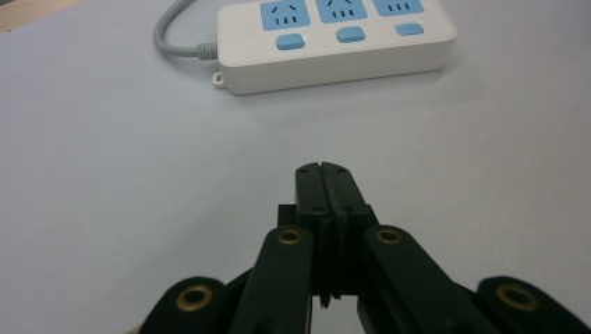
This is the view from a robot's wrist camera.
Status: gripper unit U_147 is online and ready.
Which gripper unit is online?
U_147
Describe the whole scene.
A closed black gripper reaches in from the bottom over a plain, pale surface. Beyond it, at the top, lies a white power strip with blue sockets and switches and a grey cord. A bit of tan edge shows in the top left corner.
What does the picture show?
A black gripper points toward a white and blue power strip on a pale grey surface.
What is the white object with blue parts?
It is a power strip.
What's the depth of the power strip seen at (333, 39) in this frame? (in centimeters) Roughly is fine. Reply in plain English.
Approximately 21 centimeters.
